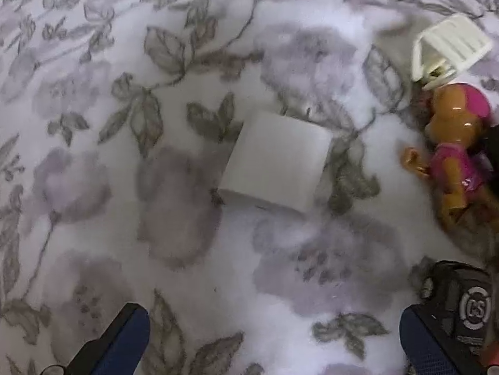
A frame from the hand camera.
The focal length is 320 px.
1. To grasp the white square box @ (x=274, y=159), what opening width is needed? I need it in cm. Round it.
4 cm
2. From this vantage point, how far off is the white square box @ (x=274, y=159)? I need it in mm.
136 mm
